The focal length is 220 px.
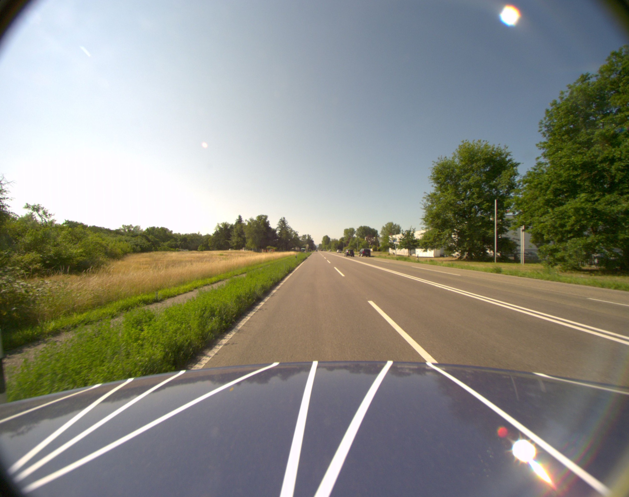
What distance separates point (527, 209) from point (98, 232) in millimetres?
59106

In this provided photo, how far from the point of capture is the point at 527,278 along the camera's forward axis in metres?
11.8

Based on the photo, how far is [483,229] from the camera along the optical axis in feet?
82.4

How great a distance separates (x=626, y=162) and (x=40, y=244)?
41017 millimetres

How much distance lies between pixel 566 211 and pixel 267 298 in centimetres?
1860

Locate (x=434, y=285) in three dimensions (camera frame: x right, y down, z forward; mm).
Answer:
(4938, 1441, 9143)

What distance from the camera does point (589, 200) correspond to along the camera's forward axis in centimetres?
1411

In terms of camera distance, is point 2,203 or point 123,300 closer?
point 123,300

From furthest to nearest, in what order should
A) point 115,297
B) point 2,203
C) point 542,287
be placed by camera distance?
1. point 2,203
2. point 542,287
3. point 115,297

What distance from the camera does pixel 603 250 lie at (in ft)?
42.0

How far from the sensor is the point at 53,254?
1677 cm

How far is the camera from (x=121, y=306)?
6.38m

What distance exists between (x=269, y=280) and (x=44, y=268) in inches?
789

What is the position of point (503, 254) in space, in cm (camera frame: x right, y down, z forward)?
(2313, 39, 2716)

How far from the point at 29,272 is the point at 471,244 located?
40.7 meters

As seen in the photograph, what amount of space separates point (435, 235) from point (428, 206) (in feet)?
13.1

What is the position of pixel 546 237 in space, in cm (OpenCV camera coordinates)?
(1569, -94, 1505)

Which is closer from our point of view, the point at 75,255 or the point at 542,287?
the point at 542,287

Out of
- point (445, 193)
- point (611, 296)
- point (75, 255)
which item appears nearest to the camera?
point (611, 296)

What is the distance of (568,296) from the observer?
7450 millimetres

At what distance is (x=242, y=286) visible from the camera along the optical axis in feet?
24.6

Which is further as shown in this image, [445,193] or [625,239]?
[445,193]

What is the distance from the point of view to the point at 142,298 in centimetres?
783
